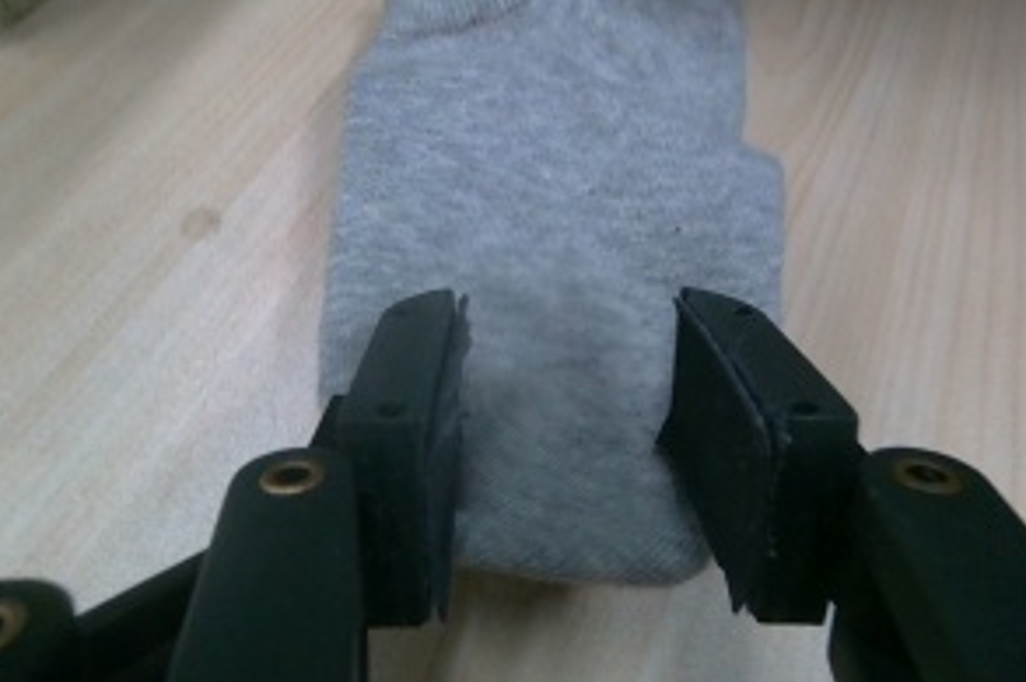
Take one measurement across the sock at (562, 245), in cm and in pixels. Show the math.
True size ≈ 6.7 cm
Opposite edges: (332, 218), (781, 271)
Apparent size = √((781 − 332)² + (271 − 218)²) = 452 px
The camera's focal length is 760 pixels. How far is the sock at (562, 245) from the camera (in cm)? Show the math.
Depth = focal length × true size / apparent size = 760 × 6.7 / 452 = 11.3 cm
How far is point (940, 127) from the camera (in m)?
0.173
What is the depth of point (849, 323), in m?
0.141
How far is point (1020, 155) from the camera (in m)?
0.174
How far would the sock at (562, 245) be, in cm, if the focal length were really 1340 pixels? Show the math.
Depth = focal length × true size / apparent size = 1340 × 6.7 / 452 = 19.9 cm
